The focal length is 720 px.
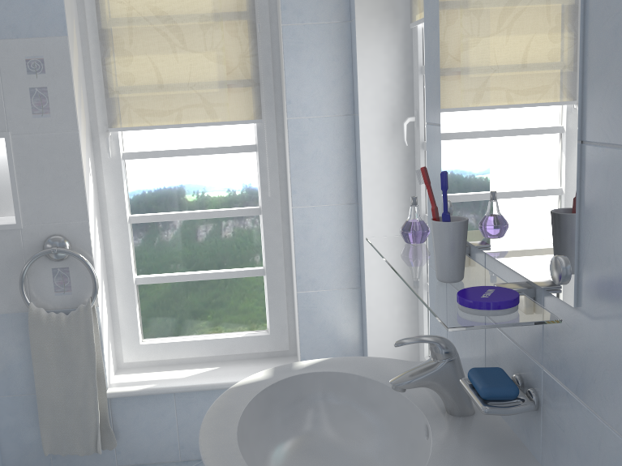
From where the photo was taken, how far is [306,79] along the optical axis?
264 cm

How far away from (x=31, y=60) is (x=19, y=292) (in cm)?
86

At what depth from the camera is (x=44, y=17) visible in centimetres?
252

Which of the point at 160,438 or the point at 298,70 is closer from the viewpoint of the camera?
the point at 298,70

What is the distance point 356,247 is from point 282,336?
533 millimetres

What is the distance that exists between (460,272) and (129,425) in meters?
2.07

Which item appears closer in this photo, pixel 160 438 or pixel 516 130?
pixel 516 130

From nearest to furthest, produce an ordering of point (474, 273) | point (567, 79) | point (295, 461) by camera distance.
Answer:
point (567, 79)
point (474, 273)
point (295, 461)

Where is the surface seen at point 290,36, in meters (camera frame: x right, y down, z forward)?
(-0.07, -0.71, 2.61)

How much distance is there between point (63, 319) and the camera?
2.66m

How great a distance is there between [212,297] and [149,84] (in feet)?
2.91

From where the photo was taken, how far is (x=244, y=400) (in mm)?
1381

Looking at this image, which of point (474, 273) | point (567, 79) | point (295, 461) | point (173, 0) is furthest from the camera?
point (173, 0)

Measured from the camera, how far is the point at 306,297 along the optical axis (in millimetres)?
2792

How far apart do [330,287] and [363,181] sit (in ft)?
1.47

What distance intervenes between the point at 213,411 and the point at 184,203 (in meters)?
1.66

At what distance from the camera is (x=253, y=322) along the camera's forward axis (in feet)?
9.85

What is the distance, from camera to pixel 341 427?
1472 mm

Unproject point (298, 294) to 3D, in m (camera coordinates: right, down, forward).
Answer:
(-0.05, 0.24, 2.79)

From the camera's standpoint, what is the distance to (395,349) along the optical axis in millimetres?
2759

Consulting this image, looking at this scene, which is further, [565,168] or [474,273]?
[474,273]

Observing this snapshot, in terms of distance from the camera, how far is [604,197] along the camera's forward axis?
2.77 ft

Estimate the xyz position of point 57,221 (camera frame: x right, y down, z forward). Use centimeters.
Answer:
(-94, -4, 265)
